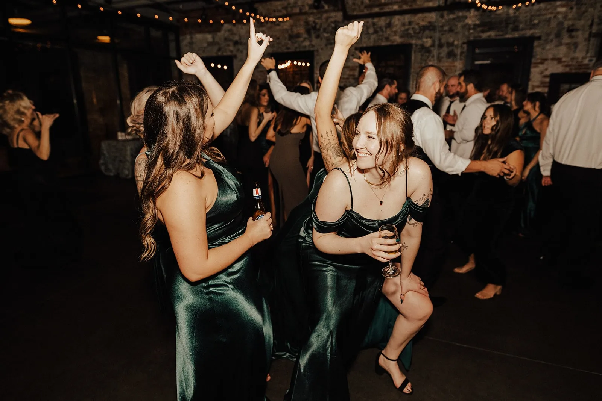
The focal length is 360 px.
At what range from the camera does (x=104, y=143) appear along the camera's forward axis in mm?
7230

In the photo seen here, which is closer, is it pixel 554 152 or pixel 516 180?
pixel 516 180

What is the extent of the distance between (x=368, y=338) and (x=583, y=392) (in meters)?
1.10

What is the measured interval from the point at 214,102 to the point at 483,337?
2148 mm

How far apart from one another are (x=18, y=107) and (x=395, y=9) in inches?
268

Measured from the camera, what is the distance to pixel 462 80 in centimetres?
478

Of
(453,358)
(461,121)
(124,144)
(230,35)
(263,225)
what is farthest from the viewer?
(230,35)

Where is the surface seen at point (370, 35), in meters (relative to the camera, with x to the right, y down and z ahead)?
(1.47, -3.47, 7.62)

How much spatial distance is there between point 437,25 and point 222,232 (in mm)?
7431

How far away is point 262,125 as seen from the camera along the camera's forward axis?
4.34 meters

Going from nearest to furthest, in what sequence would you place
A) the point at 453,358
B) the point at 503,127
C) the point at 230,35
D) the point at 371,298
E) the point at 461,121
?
the point at 371,298 → the point at 453,358 → the point at 503,127 → the point at 461,121 → the point at 230,35

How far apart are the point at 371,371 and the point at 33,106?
327cm

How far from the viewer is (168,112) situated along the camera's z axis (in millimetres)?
1142

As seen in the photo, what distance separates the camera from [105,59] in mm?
8250

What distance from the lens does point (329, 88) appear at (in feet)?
5.40

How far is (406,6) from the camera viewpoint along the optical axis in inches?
285

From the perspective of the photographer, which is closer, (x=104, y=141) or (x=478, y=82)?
(x=478, y=82)

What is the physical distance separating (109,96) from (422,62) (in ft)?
23.1

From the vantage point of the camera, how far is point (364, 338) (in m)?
2.02

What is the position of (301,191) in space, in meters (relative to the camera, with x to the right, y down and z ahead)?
(0.00, -0.10, 3.71)

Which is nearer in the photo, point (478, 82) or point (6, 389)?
point (6, 389)

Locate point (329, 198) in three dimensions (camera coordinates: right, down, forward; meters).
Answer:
(0.11, -0.01, 1.37)

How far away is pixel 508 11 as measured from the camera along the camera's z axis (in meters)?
6.66
